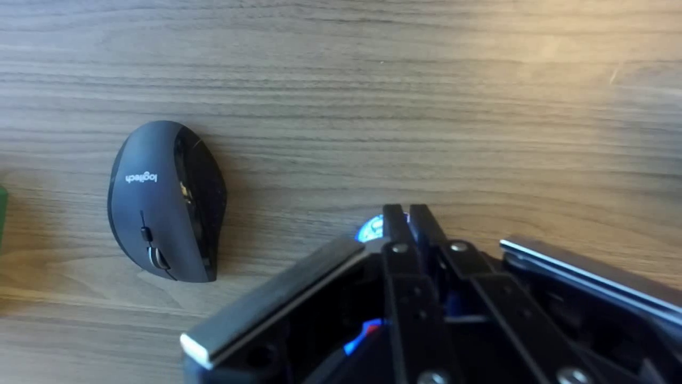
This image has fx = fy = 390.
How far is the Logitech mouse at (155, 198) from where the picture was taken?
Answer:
22.7 cm.
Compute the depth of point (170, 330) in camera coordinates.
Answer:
28.5 cm.
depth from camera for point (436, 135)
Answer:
24.1 cm.
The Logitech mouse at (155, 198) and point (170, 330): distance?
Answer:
11.4 cm.
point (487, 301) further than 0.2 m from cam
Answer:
No.
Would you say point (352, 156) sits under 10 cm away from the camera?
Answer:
No.
